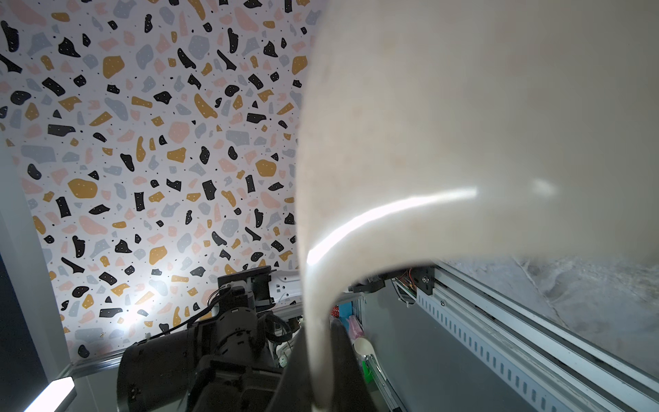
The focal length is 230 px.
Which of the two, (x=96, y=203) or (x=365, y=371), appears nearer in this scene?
(x=96, y=203)

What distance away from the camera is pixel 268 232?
2.609 feet

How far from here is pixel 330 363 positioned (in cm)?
7.2

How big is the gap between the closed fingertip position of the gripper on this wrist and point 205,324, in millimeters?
200

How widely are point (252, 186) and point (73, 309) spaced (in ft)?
2.012

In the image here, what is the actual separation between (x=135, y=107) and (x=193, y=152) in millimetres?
175

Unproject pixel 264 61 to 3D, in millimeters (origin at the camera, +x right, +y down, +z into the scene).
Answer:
(-182, -405, 700)

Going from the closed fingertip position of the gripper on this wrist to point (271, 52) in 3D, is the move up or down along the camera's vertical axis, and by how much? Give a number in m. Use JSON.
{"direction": "up", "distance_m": 0.481}

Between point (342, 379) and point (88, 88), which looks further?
point (88, 88)

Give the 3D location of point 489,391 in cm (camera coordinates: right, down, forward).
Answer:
(27.4, 29.0, 38.2)

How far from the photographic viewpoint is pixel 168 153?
0.684m

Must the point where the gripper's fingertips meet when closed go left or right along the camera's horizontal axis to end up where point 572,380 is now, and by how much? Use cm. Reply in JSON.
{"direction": "right", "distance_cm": 29.1}

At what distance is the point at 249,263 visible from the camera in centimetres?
79.5

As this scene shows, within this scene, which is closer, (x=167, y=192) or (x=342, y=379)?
(x=342, y=379)

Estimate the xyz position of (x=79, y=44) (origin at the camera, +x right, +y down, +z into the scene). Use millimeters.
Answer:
(-622, -377, 583)

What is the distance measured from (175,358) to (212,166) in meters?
0.607

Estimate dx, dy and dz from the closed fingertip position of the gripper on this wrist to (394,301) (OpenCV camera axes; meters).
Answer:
(0.197, 0.204, 0.552)

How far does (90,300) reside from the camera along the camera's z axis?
68.6cm

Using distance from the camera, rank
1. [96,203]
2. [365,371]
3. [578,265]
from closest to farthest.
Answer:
[578,265] → [96,203] → [365,371]

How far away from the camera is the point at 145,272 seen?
71.5 cm

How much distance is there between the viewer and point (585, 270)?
0.810 ft

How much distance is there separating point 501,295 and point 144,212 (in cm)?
88.5

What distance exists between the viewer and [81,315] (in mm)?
684

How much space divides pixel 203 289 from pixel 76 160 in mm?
485

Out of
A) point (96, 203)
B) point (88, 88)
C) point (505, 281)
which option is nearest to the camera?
point (505, 281)

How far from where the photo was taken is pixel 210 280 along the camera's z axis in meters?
0.768

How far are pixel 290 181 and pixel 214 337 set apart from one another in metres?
0.596
